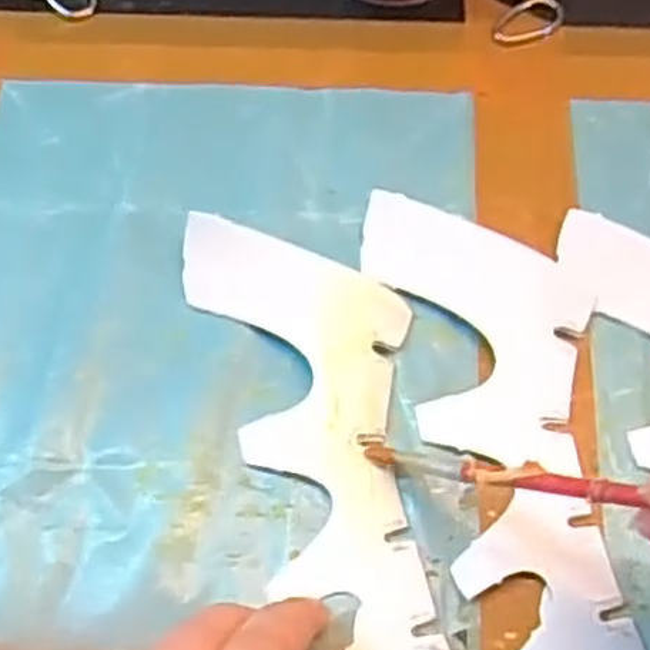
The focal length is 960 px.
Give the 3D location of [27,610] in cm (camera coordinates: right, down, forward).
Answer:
(-10.2, 9.8, 32.1)

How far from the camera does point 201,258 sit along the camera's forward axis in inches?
14.89

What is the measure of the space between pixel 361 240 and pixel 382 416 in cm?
7.7

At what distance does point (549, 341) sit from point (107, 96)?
0.729 feet

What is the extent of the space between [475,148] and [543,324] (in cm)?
8.8

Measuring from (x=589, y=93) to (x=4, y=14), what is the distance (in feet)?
0.888

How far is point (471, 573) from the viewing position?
325 mm

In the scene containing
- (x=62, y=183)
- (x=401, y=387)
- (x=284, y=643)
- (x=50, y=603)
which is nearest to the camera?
(x=284, y=643)

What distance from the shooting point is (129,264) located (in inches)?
15.32

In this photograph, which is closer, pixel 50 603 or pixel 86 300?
pixel 50 603

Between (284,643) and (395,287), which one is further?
(395,287)

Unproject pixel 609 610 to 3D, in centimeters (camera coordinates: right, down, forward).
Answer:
(9.4, 9.4, 31.9)

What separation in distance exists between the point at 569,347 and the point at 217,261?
0.138 metres

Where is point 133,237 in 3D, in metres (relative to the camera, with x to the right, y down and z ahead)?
(-0.079, -0.036, 0.396)

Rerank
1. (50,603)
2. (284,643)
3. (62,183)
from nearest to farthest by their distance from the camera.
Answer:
(284,643)
(50,603)
(62,183)

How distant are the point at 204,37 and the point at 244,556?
0.246 metres

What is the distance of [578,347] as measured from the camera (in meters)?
0.368

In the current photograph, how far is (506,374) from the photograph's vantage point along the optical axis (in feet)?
1.188

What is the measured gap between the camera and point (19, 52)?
0.446m

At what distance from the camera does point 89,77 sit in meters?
0.439

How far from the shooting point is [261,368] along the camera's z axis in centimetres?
36.1

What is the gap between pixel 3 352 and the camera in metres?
0.370

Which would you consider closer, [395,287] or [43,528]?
[43,528]
